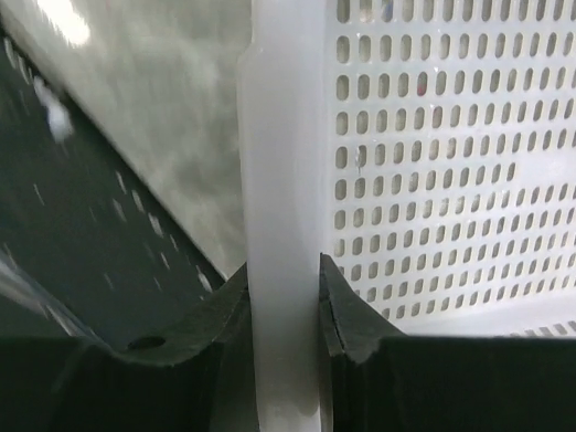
Q: From where this photo was taken, how far away is pixel (153, 292)?
1: 21.3 centimetres 2: 5.5 centimetres 3: 10.8 centimetres
A: 1
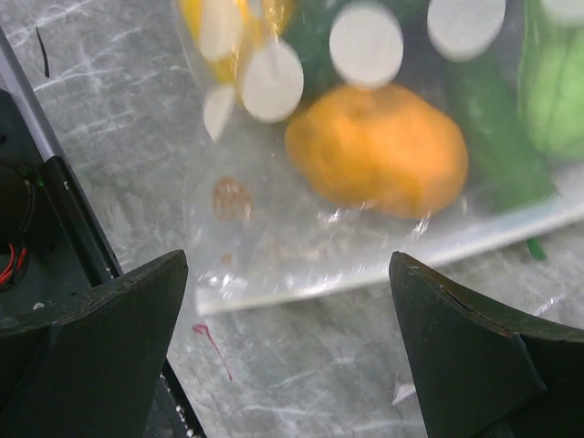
Q: From where this photo was taken, how far away is pixel (416, 311)?
1: 8.3 centimetres 2: 16.5 centimetres 3: 11.7 centimetres 4: 5.9 centimetres
A: 3
